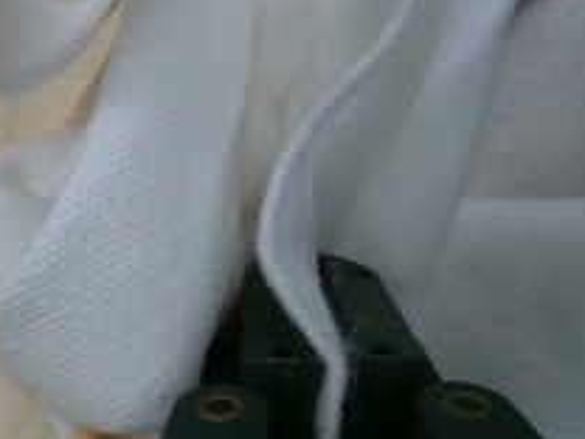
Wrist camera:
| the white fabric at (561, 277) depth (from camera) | 109mm |
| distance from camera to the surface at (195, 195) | 86mm |
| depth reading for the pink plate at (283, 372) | can't see any pink plate |
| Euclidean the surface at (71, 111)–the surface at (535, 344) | 97mm |
